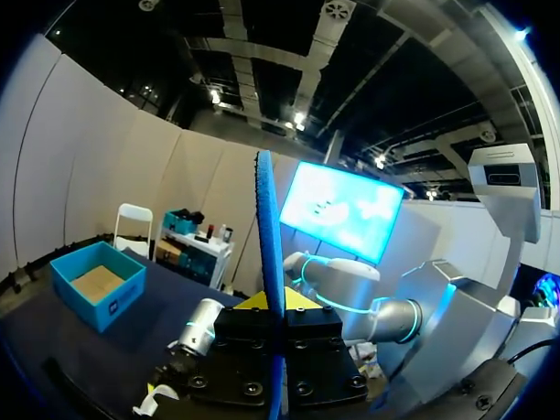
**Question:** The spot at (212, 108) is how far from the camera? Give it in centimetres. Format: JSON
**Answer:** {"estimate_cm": 663}

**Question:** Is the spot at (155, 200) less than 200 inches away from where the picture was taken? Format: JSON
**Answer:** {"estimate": true}

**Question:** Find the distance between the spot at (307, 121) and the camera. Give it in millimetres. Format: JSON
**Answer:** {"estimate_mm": 5700}

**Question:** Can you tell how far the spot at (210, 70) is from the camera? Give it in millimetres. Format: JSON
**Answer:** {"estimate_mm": 4326}

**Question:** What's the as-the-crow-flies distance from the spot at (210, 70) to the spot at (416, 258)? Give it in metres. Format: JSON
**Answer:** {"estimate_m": 6.52}

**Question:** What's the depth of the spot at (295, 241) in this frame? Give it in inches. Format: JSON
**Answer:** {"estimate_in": 86}

